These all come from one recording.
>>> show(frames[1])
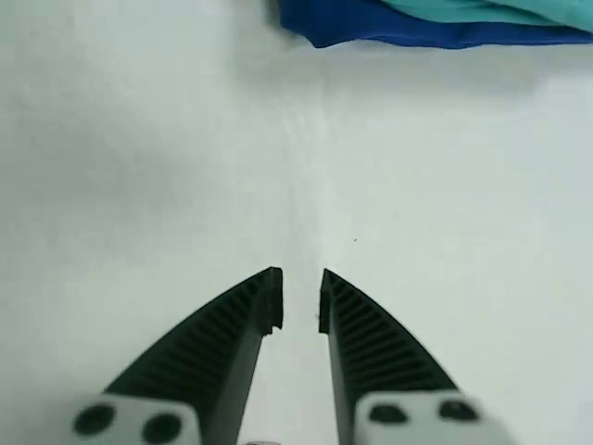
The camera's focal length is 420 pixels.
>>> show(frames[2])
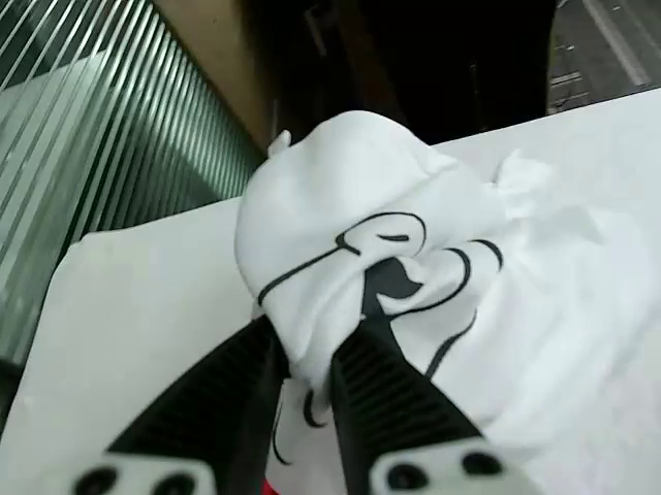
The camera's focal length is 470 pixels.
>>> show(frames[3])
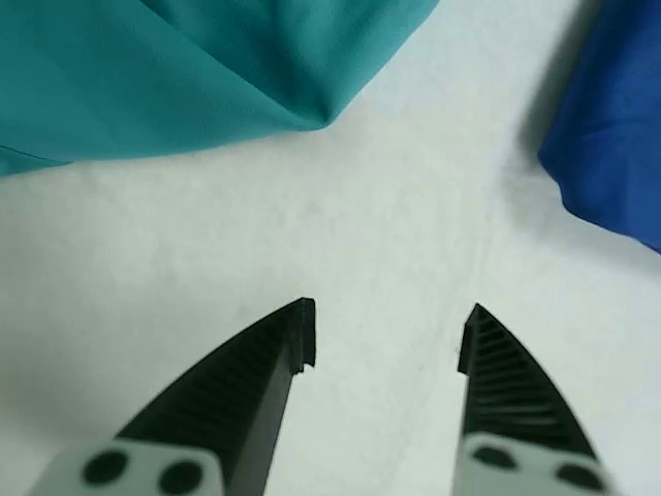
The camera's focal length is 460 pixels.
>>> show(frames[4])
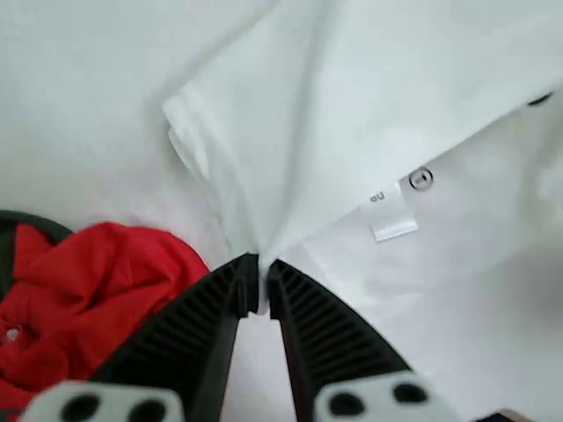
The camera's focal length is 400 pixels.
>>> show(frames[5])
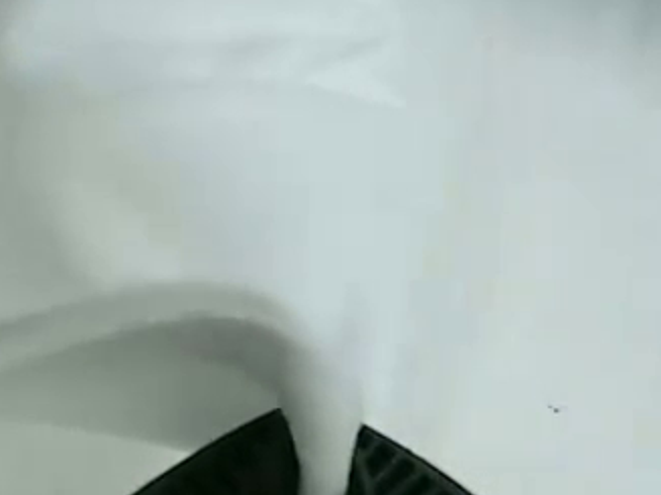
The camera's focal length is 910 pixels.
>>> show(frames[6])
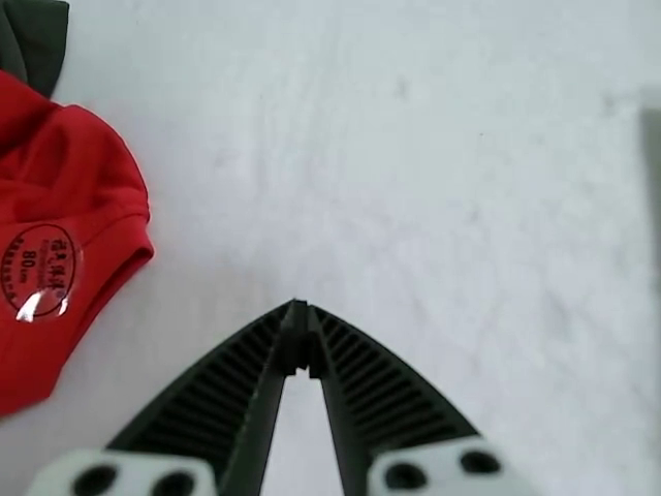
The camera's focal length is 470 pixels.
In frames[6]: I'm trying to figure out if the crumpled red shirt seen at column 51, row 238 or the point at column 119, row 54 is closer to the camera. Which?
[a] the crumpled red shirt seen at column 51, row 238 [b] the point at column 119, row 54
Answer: [a] the crumpled red shirt seen at column 51, row 238
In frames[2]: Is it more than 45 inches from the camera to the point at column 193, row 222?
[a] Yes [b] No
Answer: [b] No
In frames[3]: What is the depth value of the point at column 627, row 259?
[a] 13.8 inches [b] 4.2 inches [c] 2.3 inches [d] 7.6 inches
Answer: [d] 7.6 inches
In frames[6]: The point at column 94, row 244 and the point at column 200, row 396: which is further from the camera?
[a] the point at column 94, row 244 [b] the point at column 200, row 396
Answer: [a] the point at column 94, row 244
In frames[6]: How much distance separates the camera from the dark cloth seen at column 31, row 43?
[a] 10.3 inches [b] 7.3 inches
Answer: [b] 7.3 inches
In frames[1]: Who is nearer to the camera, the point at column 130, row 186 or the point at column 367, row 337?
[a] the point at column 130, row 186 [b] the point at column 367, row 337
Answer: [b] the point at column 367, row 337
